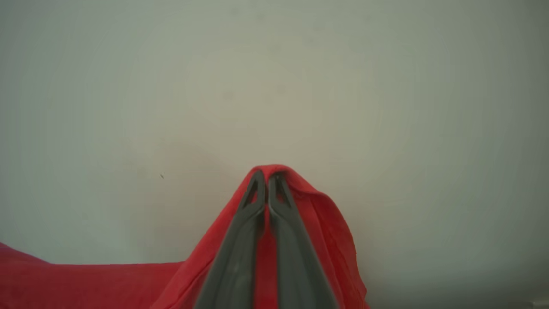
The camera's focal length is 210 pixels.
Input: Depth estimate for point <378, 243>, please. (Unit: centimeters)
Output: Around 31.8 cm
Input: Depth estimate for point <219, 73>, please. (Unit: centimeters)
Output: Around 23.8 cm
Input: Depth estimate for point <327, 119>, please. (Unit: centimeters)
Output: Around 25.2 cm
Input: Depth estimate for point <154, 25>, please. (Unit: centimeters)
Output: Around 27.8 cm
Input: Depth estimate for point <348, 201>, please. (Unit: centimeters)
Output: Around 29.3 cm
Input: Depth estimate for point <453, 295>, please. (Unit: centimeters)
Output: Around 36.1 cm
